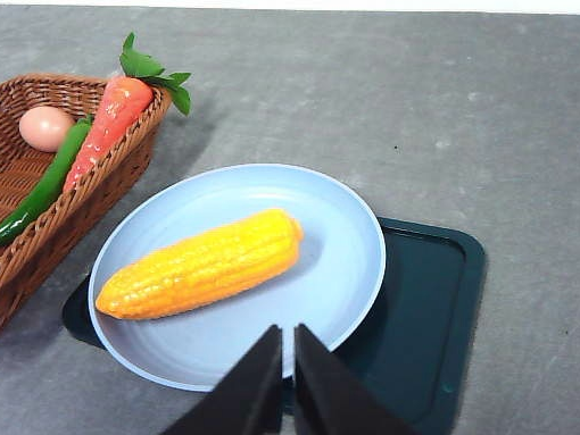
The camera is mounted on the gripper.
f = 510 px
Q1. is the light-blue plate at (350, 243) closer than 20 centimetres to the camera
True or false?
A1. false

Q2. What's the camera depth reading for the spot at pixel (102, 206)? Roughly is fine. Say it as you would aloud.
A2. forty-three centimetres

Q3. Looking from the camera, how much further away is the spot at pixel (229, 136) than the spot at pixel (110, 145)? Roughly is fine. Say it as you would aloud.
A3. nine centimetres

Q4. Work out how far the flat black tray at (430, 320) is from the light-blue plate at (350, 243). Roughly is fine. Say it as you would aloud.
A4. eight centimetres

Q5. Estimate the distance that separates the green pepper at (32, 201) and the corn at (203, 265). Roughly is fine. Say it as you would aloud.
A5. twenty centimetres

